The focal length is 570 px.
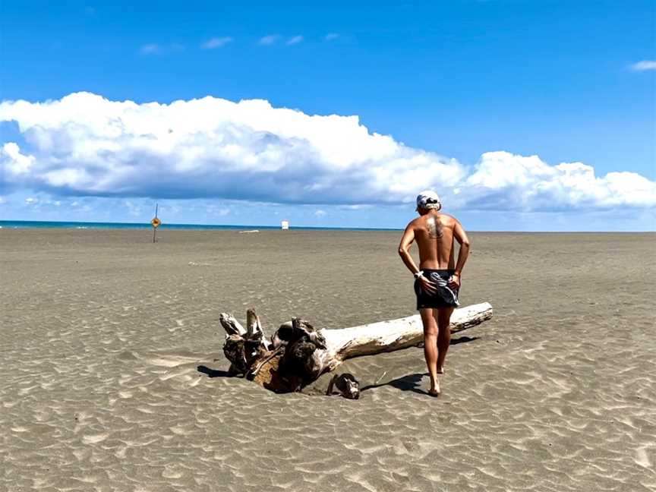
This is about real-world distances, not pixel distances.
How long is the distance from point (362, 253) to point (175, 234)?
2806 centimetres

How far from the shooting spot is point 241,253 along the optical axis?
33.4 metres

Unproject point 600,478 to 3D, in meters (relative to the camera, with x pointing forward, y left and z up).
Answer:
(5.52, -2.63, -2.24)

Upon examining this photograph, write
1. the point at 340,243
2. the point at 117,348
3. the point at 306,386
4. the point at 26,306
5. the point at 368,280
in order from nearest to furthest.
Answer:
the point at 306,386 → the point at 117,348 → the point at 26,306 → the point at 368,280 → the point at 340,243

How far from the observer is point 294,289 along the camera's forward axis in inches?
704

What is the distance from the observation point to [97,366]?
29.7ft

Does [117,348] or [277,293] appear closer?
[117,348]

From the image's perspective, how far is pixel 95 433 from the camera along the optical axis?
21.0 feet

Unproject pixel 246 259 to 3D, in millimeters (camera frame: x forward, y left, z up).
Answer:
(29109, 4148, -675)

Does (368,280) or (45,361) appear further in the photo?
(368,280)

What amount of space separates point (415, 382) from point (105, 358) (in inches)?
202

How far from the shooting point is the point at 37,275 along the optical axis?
69.4 feet

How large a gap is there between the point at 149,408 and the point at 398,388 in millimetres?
3283

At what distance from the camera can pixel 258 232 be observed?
214ft

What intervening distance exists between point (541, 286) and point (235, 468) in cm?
1578

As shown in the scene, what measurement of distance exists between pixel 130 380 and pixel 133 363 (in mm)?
1014

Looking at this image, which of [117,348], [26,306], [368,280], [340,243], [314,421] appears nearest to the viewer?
[314,421]

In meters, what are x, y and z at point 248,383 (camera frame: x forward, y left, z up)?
(7.99, 1.11, -1.91)

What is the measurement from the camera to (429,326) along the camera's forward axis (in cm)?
779

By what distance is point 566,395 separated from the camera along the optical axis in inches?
305

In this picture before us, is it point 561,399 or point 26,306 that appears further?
point 26,306

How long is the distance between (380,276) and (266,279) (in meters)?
4.57

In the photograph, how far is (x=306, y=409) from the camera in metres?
7.11
